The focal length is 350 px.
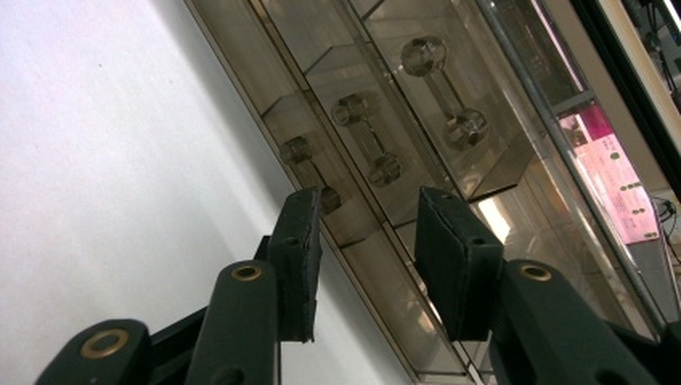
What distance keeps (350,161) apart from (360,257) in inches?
1.83

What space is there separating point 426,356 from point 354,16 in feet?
0.478

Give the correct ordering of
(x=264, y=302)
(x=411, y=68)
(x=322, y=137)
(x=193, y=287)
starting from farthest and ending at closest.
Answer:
1. (x=322, y=137)
2. (x=193, y=287)
3. (x=411, y=68)
4. (x=264, y=302)

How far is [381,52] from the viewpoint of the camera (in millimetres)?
115

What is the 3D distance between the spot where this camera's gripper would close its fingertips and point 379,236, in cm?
3.8

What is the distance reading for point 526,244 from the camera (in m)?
0.113

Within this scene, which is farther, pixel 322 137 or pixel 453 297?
pixel 322 137

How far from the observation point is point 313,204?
0.302ft

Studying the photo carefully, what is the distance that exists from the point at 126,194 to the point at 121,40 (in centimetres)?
6.4

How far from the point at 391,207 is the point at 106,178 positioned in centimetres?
10.2

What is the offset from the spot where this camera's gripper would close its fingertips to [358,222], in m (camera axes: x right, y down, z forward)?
(-0.001, 0.006, 0.039)

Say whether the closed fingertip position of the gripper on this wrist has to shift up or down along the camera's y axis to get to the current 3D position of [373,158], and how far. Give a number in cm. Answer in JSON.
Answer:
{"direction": "up", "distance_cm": 2.0}

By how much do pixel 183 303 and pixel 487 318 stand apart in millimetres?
97

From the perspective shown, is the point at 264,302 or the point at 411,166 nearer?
the point at 264,302

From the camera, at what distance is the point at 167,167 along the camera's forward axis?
131 millimetres

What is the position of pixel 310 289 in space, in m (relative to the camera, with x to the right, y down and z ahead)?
(-0.006, 0.021, 0.076)

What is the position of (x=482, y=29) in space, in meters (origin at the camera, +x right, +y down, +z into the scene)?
(0.039, -0.045, 0.096)

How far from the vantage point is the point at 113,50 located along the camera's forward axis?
133 millimetres

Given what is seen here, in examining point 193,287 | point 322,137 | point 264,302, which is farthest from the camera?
point 322,137

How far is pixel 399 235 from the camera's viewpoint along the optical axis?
0.465ft

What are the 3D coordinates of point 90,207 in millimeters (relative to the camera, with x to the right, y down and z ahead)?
(-80, 5, 111)

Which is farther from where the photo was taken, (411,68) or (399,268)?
(399,268)

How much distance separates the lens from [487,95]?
0.333ft

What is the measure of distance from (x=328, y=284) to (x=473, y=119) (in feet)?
0.319

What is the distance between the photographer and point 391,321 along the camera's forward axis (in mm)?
165

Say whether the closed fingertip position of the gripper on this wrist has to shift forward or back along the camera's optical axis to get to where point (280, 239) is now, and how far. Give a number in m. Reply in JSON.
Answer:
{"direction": "back", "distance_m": 0.038}

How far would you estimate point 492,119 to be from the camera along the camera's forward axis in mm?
103
